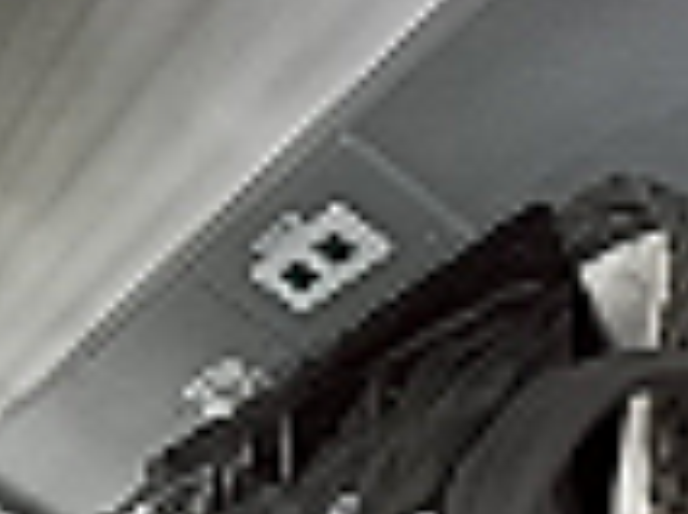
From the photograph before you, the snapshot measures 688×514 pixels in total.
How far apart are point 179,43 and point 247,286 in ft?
0.37

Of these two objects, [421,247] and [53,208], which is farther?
[53,208]

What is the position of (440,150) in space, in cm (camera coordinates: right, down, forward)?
(3.7, -4.1, 32.9)

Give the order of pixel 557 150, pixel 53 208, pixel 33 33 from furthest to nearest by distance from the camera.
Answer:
pixel 53 208 > pixel 33 33 > pixel 557 150

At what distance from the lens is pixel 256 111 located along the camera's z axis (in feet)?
1.26

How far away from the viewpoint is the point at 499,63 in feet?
0.99

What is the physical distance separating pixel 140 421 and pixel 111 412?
2.2cm

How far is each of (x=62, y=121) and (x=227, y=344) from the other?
14.1cm

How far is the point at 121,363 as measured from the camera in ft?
1.61

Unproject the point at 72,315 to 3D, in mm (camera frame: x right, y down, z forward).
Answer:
(-176, 38, 544)

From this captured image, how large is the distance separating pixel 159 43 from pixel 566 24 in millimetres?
181

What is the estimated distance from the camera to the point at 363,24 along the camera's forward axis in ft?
1.10

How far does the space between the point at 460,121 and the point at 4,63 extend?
0.23m

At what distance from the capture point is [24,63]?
40.9 centimetres

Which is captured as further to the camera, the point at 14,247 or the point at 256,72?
the point at 14,247

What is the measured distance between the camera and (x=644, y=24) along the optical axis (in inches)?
11.08

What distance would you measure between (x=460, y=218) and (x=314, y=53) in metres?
0.09

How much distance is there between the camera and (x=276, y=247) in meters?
0.38

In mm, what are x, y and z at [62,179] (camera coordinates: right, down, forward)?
(-153, -42, 459)

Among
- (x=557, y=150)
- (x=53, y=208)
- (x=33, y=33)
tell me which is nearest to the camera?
(x=557, y=150)

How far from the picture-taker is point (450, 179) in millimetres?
336

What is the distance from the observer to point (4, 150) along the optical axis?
1.494ft
